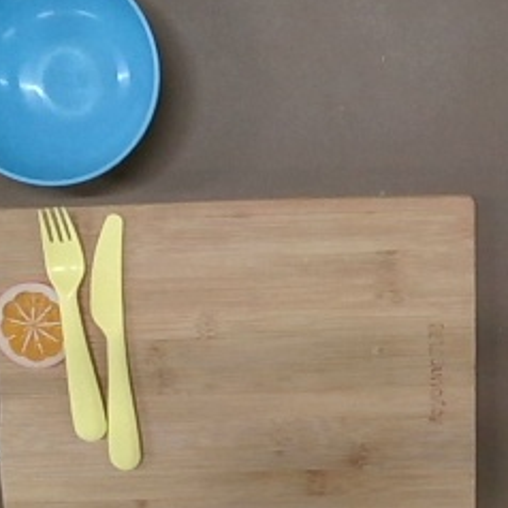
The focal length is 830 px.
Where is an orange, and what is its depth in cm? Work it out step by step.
Location: (26, 319)
Edges: (21, 282), (31, 365)
Apparent span = sqrt((31 - 21)^2 + (365 - 282)^2) = 84 px
True span ≈ 5.6 cm
Distance from the camera = focal length * true span / apparent span = 830 * 5.6 / 84 = 55.3 cm
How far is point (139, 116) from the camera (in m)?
0.52
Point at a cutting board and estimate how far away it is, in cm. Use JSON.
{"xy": [302, 329], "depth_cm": 55.6}
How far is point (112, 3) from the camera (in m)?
0.50
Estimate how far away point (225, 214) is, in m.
0.54
